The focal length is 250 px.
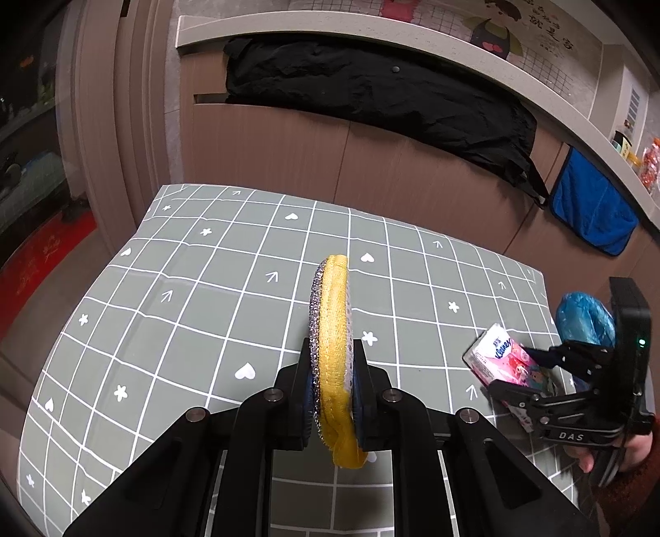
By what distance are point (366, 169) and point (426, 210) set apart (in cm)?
15.9

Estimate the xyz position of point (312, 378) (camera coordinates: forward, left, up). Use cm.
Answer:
(9.1, 0.7, -3.8)

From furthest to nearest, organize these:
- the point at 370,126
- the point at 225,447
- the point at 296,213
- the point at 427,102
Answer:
1. the point at 370,126
2. the point at 427,102
3. the point at 296,213
4. the point at 225,447

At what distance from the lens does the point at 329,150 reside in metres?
0.504

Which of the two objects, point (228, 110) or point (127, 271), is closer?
point (127, 271)

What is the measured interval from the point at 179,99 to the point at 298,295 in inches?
27.36

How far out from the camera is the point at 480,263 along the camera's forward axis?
12.19 inches

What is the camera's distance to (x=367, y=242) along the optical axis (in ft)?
0.960

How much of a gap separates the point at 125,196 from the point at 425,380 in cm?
77.0

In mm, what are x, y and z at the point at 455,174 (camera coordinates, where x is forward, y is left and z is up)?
(448, -258, 216)

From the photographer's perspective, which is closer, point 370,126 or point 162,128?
point 370,126

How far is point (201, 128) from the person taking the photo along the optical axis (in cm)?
53.4

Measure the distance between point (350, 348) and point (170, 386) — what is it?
145mm

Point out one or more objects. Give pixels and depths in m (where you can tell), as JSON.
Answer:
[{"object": "grey checked table", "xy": [198, 289], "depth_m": 0.210}, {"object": "black cloth", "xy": [384, 95], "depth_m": 0.375}, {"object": "blue towel", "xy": [592, 207]}]

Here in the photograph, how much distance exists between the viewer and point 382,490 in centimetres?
12.4

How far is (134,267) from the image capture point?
21.0cm

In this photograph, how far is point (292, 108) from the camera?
45.8 centimetres

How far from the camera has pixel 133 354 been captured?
152mm
